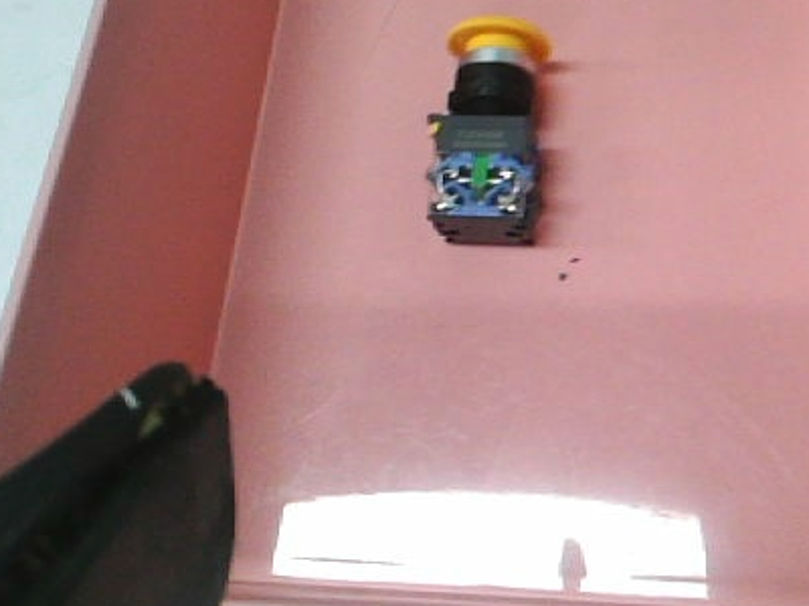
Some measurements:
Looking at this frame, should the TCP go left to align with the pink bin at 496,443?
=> yes
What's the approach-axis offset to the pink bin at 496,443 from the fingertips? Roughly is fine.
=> about 17 centimeters
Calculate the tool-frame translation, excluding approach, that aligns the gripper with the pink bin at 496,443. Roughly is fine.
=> 1 centimeter to the left, 13 centimeters down
